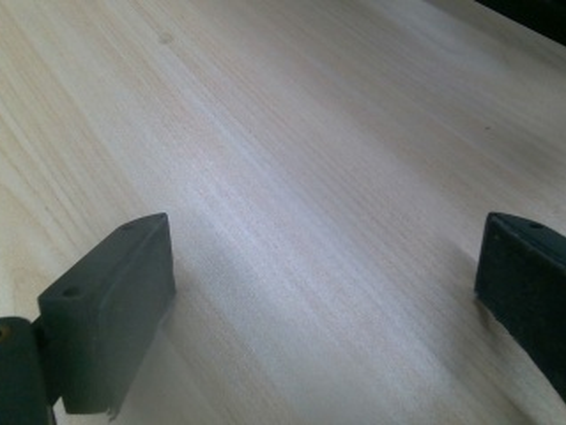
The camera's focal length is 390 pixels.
1. Tell me how far into the scene the bare pale wooden desk at (271, 133) sits, measured from the camera.
A. 0.128 meters B. 0.066 meters C. 0.249 meters
A. 0.128 meters
2. Tell me how far into the scene point (466, 401) sits, measured from the camera.
A. 0.088 meters B. 0.340 meters C. 0.217 meters D. 0.138 meters
A. 0.088 meters
3. Tell me how far into the scene point (244, 289) sits, measured from the camera.
A. 0.103 meters B. 0.706 meters C. 0.371 meters D. 0.195 meters
A. 0.103 meters
4. Tell me how far into the scene point (206, 121) sits, measured from the camera.
A. 0.131 meters B. 0.213 meters C. 0.346 meters D. 0.081 meters
A. 0.131 meters
5. Tell me how far into the scene point (434, 280) sits, measured from the camera.
A. 0.102 meters B. 0.178 meters C. 0.311 meters D. 0.543 meters
A. 0.102 meters
6. Tell me how far into the scene point (202, 94) sits, measured from the camera.
A. 0.073 meters B. 0.137 meters
B. 0.137 meters
7. Who's farther from the camera here, point (50, 202) or point (73, 394)?
A. point (50, 202) B. point (73, 394)
A. point (50, 202)
